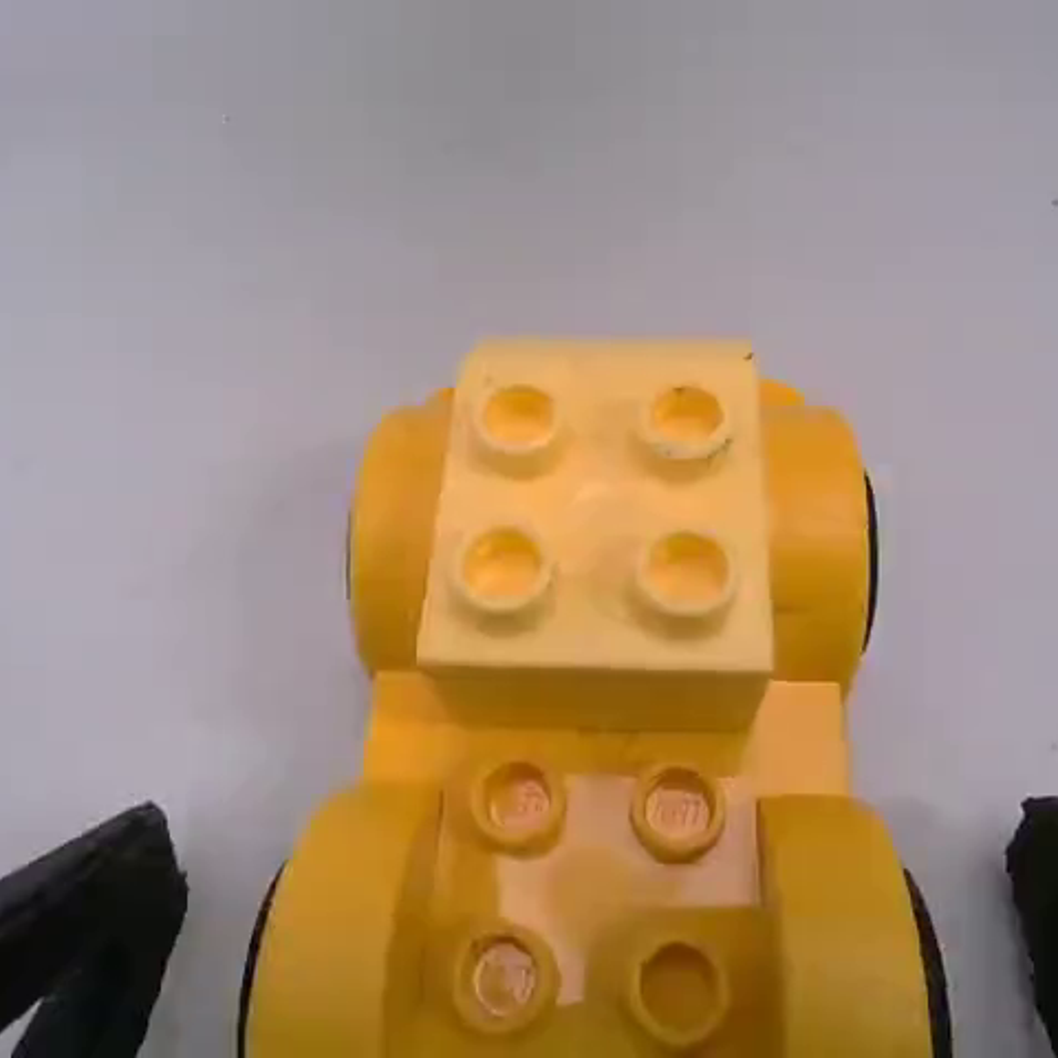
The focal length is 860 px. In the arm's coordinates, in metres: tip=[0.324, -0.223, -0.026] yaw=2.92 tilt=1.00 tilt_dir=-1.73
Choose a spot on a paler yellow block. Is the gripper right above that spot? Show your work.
Paler yellow block: pixel (598, 508)
Where the gripper would land: (598, 849)
Error right in the image ≈ 0.004 m
Error up in the image ≈ 0.025 m
Image right, in the arm's axes = (cos(yaw), sin(yaw)) = (cos(2.92), sin(2.92)) = (-0.976, 0.220)
Image up, in the arm's axes = (-sin(yaw), cos(yaw)) = (-0.220, -0.976)
Move = error right * image right + error up * image up = 0.004 * (-0.976, 0.220) + 0.025 * (-0.220, -0.976) = (-0.009, -0.024) m
New position = tip + move = (0.324, -0.223) + (-0.009, -0.024) = (0.315, -0.247) m
Distance to move = sqrt((-0.009)^2 + (-0.024)^2) = 0.026 m
Lined up (within 0.02 m)? 0.026 >= 0.02, so no
